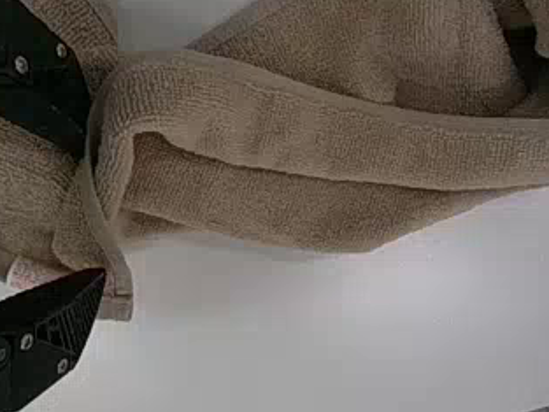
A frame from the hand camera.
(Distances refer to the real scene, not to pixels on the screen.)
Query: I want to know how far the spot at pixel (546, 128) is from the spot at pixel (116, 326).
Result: 272 mm
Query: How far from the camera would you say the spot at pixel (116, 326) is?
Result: 240 mm
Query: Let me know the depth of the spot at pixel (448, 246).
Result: 307 mm
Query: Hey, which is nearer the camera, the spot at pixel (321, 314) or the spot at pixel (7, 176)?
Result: The spot at pixel (7, 176)
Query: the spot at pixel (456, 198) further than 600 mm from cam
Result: No
